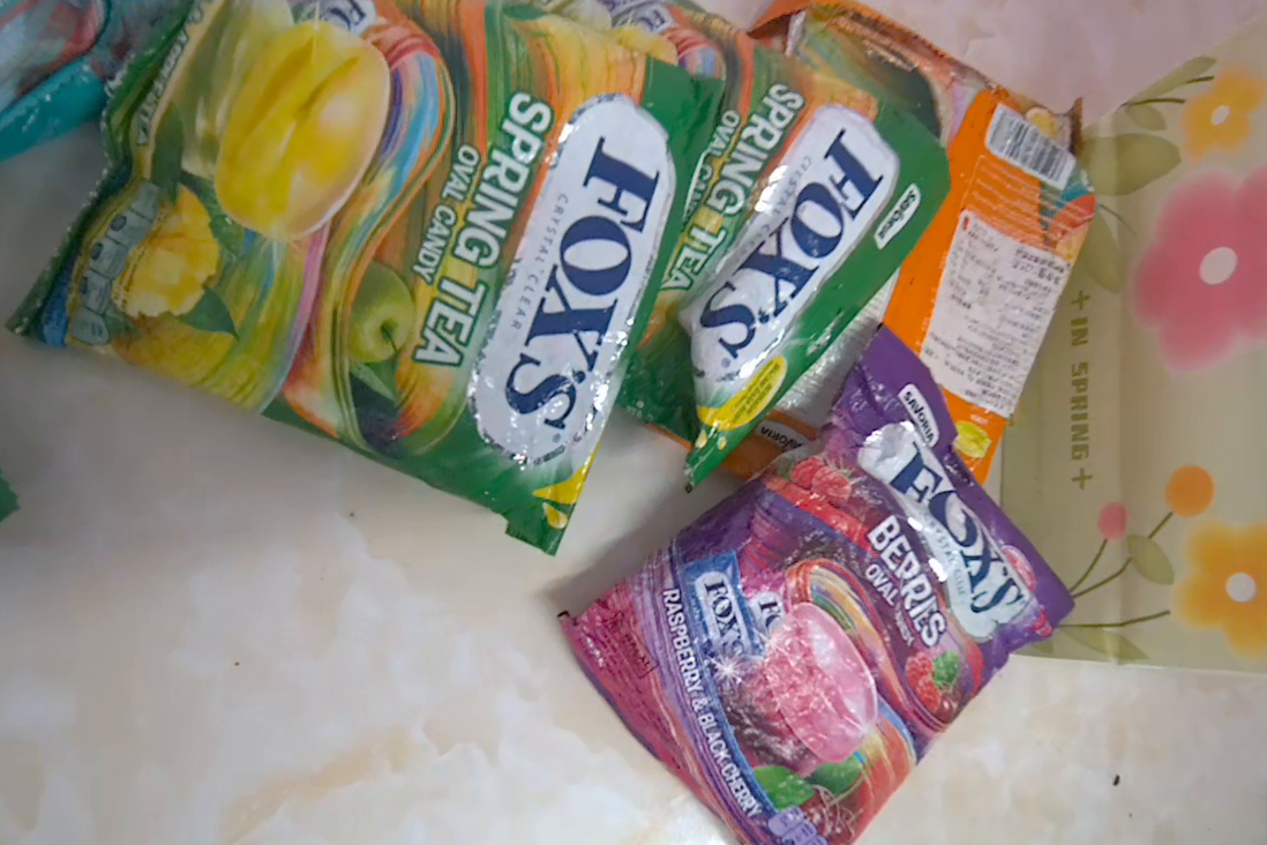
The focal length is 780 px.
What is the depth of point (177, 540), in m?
0.207
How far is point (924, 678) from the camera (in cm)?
26.7
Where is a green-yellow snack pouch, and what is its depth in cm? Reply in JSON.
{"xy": [370, 239], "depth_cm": 19.5}
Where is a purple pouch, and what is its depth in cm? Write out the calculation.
Location: (809, 634)
Opposite edges: (677, 774), (981, 489)
Apparent size = √((981 - 677)² + (774 - 489)²) = 417 px
Actual size ≈ 14.1 cm
Distance from the camera = focal length × actual size / apparent size = 780 × 14.1 / 417 = 26.4 cm
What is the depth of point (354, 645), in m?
0.224
